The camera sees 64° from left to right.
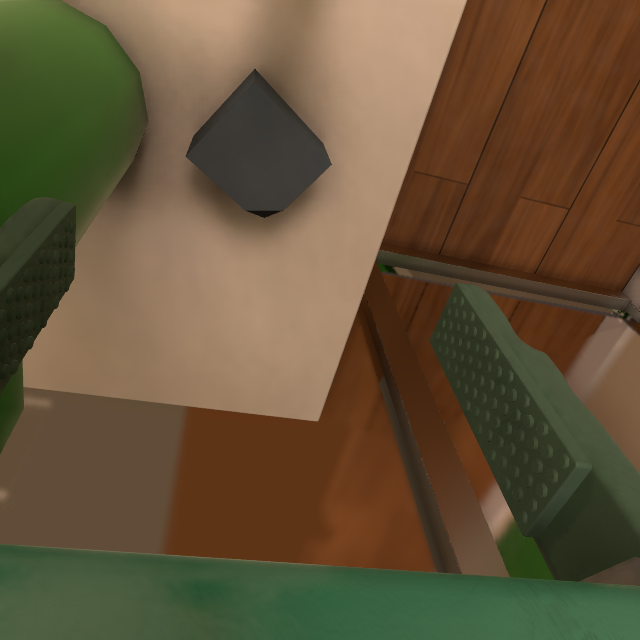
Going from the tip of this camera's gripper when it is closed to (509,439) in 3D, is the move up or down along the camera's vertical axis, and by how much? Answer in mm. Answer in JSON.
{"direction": "down", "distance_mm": 38}

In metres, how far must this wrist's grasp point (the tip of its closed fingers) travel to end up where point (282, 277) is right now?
0.237

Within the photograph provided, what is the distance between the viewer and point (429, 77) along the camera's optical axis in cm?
31.5

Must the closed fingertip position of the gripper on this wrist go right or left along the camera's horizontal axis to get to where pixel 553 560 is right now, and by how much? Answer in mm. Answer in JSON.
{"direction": "right", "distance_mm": 58}

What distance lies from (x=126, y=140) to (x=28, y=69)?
0.080 meters

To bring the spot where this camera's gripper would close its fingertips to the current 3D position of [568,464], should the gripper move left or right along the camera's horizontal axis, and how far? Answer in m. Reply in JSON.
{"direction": "right", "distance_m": 0.059}

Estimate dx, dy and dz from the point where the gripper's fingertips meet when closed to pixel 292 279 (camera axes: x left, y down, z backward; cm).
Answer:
(0.7, -1.9, -23.8)

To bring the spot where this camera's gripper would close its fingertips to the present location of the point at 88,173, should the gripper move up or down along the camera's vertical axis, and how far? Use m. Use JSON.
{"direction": "up", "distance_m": 0.046}

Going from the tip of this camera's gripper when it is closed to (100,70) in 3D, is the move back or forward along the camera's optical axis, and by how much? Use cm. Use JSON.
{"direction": "forward", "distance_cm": 9.6}

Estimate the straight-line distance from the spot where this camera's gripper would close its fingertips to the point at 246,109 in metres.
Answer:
0.164

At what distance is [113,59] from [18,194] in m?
0.159

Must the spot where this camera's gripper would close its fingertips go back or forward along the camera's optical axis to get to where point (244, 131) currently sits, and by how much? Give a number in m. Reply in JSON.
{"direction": "forward", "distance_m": 0.133}

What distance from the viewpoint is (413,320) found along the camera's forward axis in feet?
3.410

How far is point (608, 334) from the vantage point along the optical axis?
4.052 ft

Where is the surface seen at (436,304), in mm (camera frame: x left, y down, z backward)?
(-256, -34, -1128)

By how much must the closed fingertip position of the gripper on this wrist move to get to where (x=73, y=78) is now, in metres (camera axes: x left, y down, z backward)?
(0.087, -0.087, -0.064)

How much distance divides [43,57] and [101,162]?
42mm

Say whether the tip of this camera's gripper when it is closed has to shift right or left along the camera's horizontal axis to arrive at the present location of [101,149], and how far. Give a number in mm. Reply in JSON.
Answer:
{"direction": "left", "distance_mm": 80}

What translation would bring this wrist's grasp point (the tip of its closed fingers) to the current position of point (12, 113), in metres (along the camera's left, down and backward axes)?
(0.081, -0.052, -0.012)

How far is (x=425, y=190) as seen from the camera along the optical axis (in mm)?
1207
